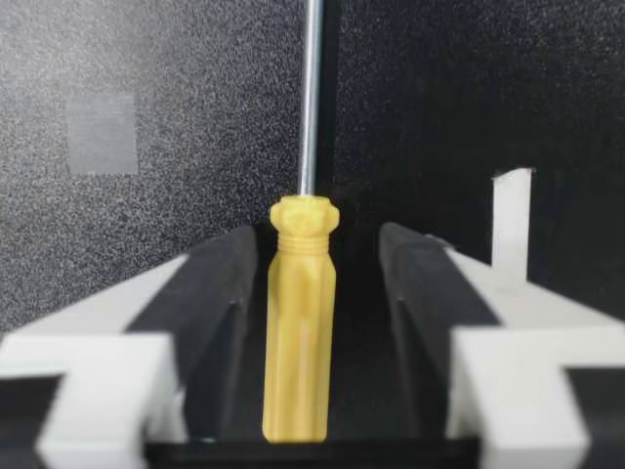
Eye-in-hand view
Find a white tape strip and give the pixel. (513, 224)
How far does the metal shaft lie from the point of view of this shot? 15.0 centimeters
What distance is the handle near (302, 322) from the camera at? 13.5 centimeters
